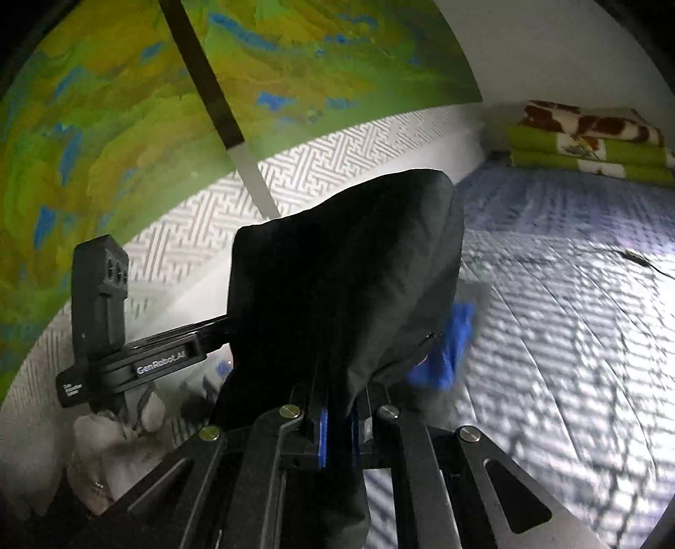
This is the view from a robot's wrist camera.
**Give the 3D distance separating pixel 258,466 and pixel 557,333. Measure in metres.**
Approx. 0.394 metres.

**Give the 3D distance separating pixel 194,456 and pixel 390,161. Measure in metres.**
Approx. 0.785 metres.

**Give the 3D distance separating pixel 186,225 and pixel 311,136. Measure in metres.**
Approx. 0.352 metres.

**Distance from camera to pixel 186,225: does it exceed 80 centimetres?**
No.

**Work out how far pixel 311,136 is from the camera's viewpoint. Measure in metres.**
Approx. 0.544 metres.

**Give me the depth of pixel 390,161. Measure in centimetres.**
Approx. 68.7 centimetres.

